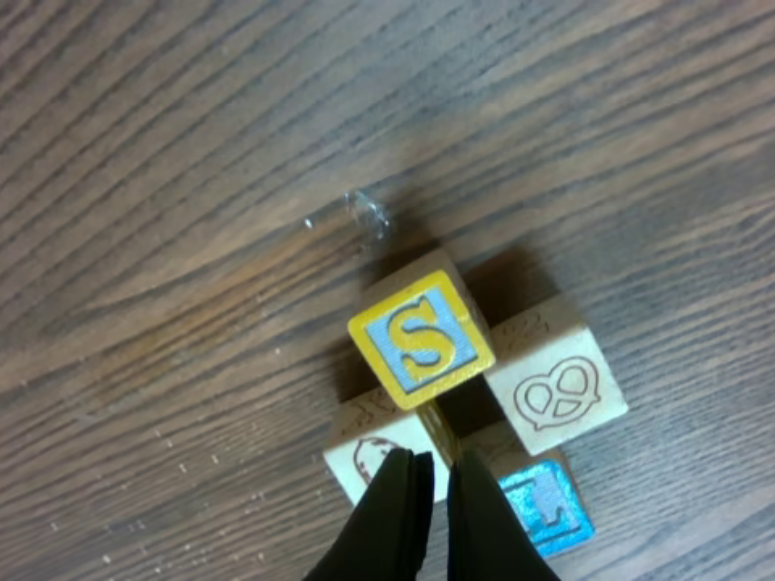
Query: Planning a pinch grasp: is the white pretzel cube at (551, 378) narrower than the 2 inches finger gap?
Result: yes
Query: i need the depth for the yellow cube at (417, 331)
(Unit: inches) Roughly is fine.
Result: 5
